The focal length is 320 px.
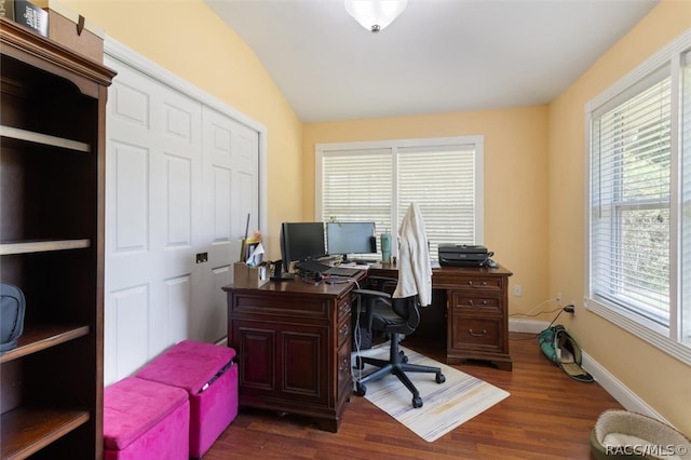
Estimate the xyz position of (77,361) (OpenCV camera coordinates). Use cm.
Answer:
(-92, 45, 110)

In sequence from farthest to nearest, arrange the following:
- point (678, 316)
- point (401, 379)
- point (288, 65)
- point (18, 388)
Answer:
1. point (288, 65)
2. point (401, 379)
3. point (678, 316)
4. point (18, 388)

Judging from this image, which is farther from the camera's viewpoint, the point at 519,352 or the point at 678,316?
the point at 519,352

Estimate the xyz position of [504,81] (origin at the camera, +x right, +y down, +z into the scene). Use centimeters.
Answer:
(146, -136, 293)

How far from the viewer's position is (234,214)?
8.61 feet

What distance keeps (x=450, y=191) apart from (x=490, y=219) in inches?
20.1

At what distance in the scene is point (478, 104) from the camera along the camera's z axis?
3.29 m

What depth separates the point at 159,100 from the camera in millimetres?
1913

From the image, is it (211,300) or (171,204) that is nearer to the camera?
(171,204)

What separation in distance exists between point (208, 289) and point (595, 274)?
117 inches

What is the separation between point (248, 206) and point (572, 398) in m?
2.81

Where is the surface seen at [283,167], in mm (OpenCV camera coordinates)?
(-648, -648, 3346)

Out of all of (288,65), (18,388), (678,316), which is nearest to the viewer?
(18,388)

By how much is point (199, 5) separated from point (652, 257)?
3291 millimetres

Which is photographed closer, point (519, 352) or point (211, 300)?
point (211, 300)

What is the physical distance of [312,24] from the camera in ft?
7.93

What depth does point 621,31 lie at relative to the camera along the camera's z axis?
2.10m

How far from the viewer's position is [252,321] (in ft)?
6.42

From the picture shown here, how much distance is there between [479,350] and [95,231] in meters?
2.74

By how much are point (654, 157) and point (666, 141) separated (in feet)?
0.42

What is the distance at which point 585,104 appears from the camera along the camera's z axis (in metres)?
2.59

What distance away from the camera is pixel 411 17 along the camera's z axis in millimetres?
2293

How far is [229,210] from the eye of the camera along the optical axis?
2564 millimetres
